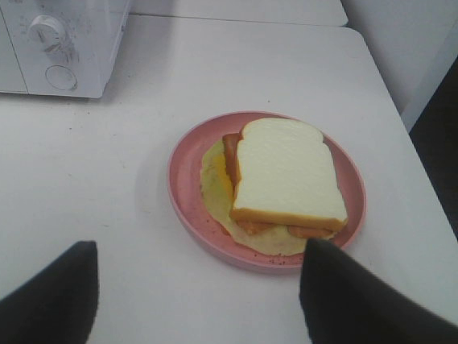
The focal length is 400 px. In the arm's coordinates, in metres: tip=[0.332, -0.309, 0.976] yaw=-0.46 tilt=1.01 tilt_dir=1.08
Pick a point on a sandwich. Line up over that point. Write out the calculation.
Sandwich: at (285, 176)
Where the gripper would land: below the picture
Gap right in the picture ≈ 0.100 m
Gap up in the picture ≈ 0.180 m
Picture right, in the arm's axes = (cos(yaw), sin(yaw)) = (cos(-0.46), sin(-0.46)) = (0.896, -0.444)
Picture up, in the arm's axes = (-sin(yaw), cos(yaw)) = (0.444, 0.896)
Move = gap right * picture right + gap up * picture up = 0.100 * (0.896, -0.444) + 0.180 * (0.444, 0.896) = (0.170, 0.117) m
New position = tip + move = (0.332, -0.309) + (0.170, 0.117) = (0.502, -0.192) m
Distance to move = sqrt(0.170^2 + 0.117^2) = 0.206 m
Lined up already (within 0.02 m)? 0.206 >= 0.02, so no
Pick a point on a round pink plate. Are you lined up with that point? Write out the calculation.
Round pink plate: at (184, 188)
Where the gripper would land: below the picture
Gap right in the picture ≈ 0.003 m
Gap up in the picture ≈ 0.194 m
Picture right, in the arm's axes = (cos(yaw), sin(yaw)) = (cos(-0.46), sin(-0.46)) = (0.896, -0.444)
Picture up, in the arm's axes = (-sin(yaw), cos(yaw)) = (0.444, 0.896)
Move = gap right * picture right + gap up * picture up = 0.003 * (0.896, -0.444) + 0.194 * (0.444, 0.896) = (0.089, 0.172) m
New position = tip + move = (0.332, -0.309) + (0.089, 0.172) = (0.421, -0.137) m
Distance to move = sqrt(0.089^2 + 0.172^2) = 0.194 m
Lined up (within 0.02 m)? 0.194 >= 0.02, so no
